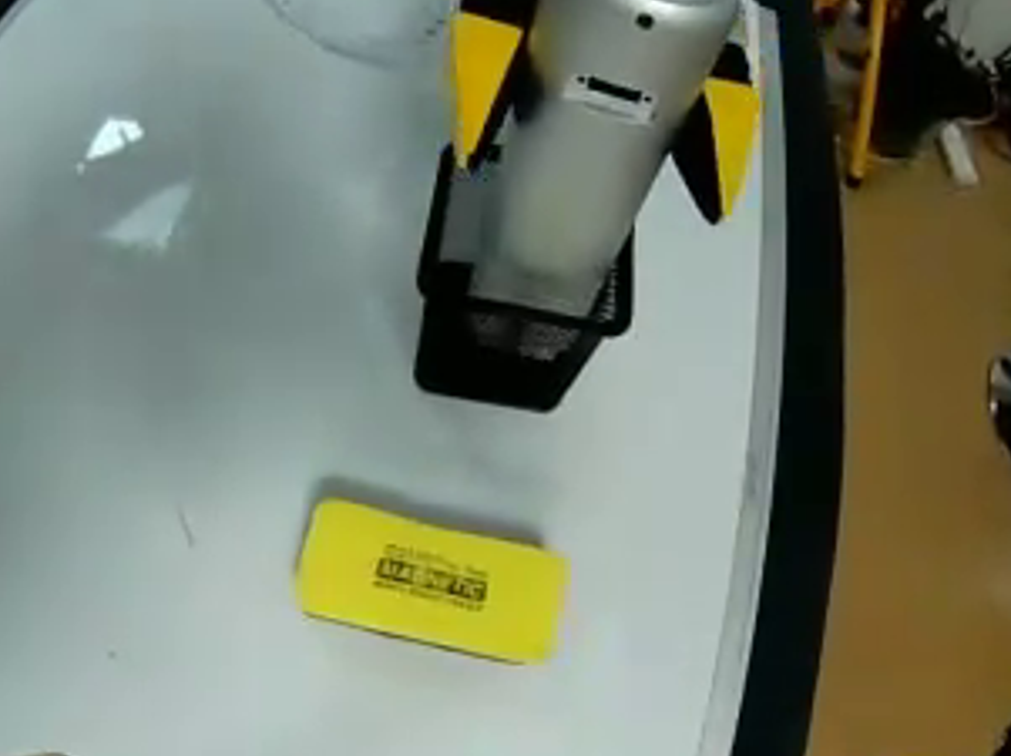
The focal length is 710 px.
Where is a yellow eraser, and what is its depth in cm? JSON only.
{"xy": [377, 569], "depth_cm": 28.5}
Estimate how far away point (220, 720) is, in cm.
28.4
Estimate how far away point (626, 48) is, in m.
0.144
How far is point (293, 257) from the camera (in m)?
0.347
